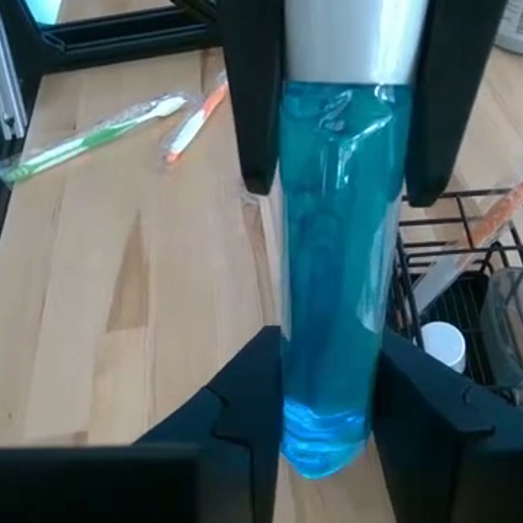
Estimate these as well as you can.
[request] Which side should I shove the blue bottle at <343, 121> from, left or right, so it slides out of the frame across the more distant side edge?
[reply] right
[request] To push the white cap at <353, 37> out of the shot without it ever being centred, should the camera turn left or right?
[reply] left
